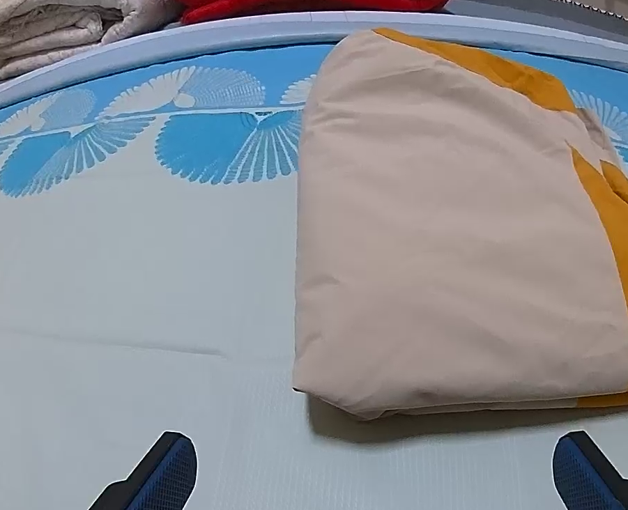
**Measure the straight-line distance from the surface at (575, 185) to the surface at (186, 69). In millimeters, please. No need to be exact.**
611 mm

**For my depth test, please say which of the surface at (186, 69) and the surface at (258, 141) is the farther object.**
the surface at (186, 69)

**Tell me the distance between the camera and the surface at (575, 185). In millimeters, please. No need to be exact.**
273 mm

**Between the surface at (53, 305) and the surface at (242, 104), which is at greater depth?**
the surface at (242, 104)

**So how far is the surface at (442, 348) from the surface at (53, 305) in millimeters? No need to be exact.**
320 mm

